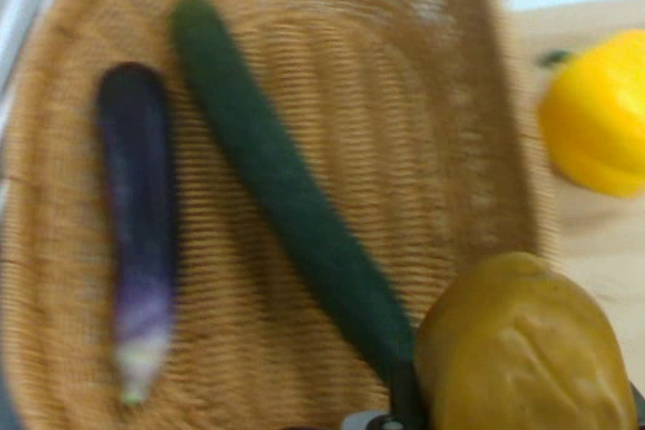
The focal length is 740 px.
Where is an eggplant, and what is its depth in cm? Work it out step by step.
Position in the image: (139, 216)
Opposite edges: (129, 64), (154, 380)
Size in the image = sqrt((154 - 129)^2 + (380 - 64)^2) = 317 px
Actual size ≈ 18.6 cm
Distance from the camera = focal length * actual size / size in the image = 740 * 18.6 / 317 = 43.4 cm
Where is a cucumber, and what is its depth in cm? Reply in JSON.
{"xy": [287, 184], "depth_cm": 37.8}
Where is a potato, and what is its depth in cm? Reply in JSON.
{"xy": [526, 382], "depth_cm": 13.9}
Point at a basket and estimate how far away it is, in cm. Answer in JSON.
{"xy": [415, 118], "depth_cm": 43.5}
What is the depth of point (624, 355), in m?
0.382
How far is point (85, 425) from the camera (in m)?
0.360
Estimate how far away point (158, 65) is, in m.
0.456
